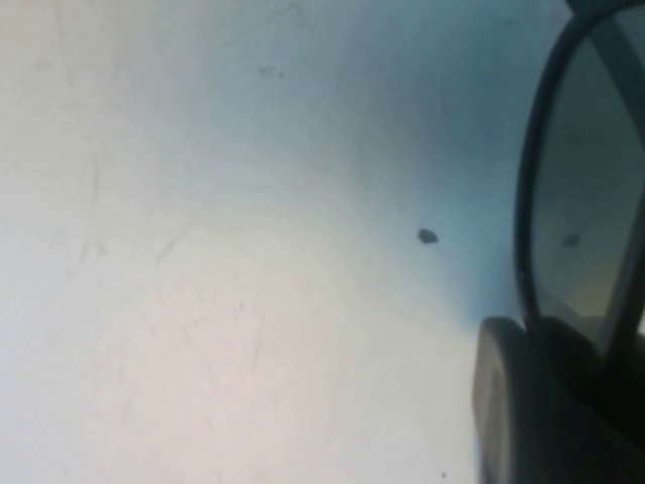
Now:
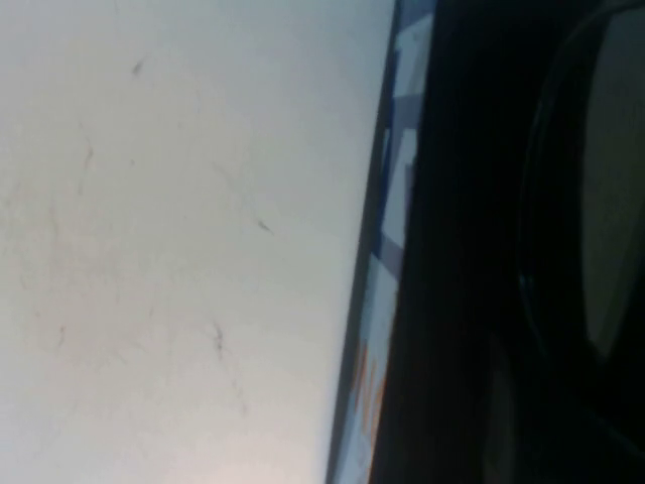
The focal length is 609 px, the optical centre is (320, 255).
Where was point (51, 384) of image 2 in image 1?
out of view
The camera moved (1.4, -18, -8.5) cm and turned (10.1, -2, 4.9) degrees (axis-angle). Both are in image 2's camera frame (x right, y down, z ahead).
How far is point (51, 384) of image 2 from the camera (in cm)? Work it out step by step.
Match in image 1: out of view, so can't triangulate
Depth by eye ~ 16.5 cm
